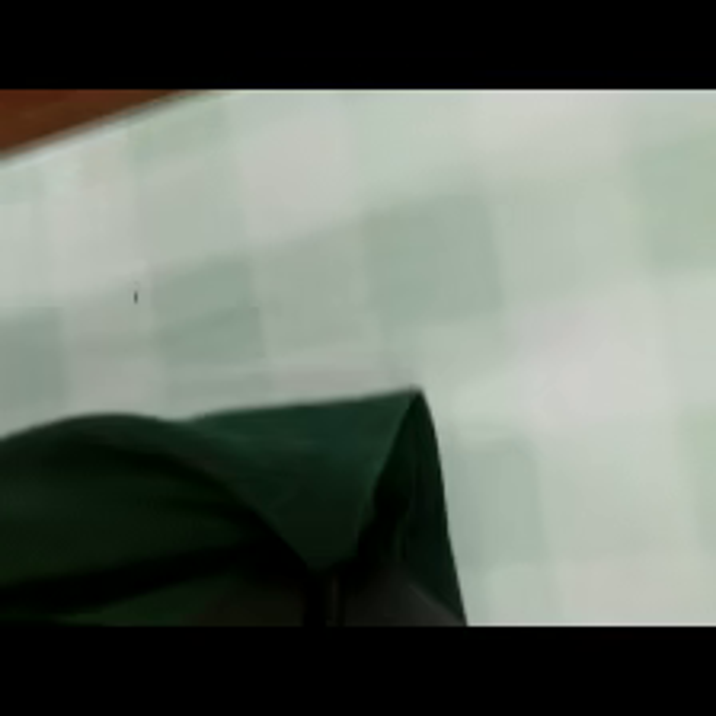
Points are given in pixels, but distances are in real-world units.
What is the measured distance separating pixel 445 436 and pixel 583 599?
6.2 cm

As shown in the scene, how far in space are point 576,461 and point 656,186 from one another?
84mm

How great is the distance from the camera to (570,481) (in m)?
0.217

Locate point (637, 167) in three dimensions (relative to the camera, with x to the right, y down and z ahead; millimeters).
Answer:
(96, -68, 217)

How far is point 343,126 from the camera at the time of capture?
0.248m

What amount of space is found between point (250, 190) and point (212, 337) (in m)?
0.053

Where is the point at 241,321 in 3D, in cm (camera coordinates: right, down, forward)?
(-2.4, -2.7, 25.7)

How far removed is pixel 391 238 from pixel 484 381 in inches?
2.21

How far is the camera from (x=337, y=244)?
24.6cm

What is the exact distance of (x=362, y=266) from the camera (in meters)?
0.242

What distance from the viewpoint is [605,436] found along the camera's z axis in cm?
21.5

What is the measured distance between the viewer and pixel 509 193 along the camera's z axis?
8.99 inches

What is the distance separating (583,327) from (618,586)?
0.251 ft

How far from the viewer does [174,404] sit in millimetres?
264

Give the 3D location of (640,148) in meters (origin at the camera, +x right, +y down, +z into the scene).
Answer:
(0.097, -0.074, 0.217)

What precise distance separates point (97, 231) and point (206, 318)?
58 millimetres

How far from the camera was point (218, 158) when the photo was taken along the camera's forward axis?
0.261m

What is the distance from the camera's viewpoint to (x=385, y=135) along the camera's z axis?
0.795ft
